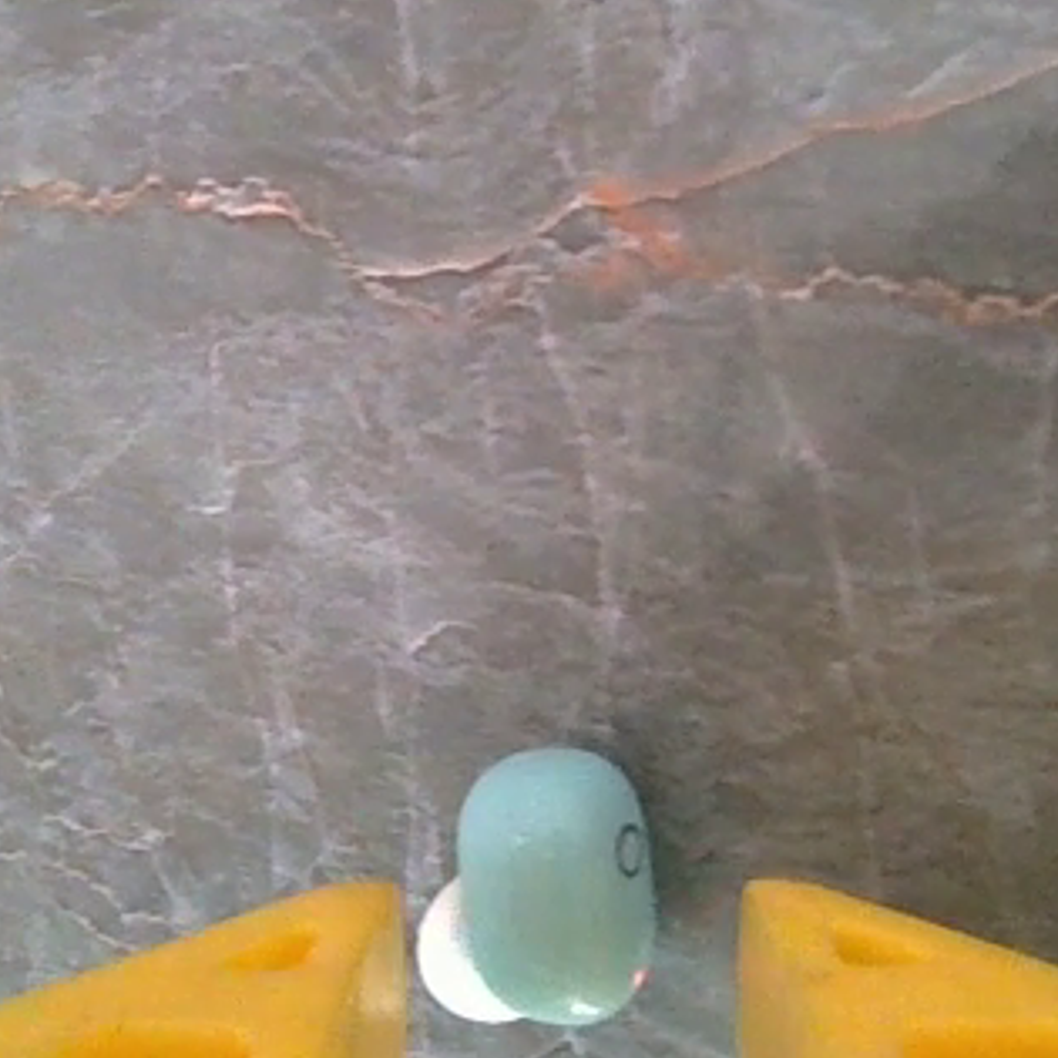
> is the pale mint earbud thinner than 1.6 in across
Yep.
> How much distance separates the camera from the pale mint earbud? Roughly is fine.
Around 4 in.
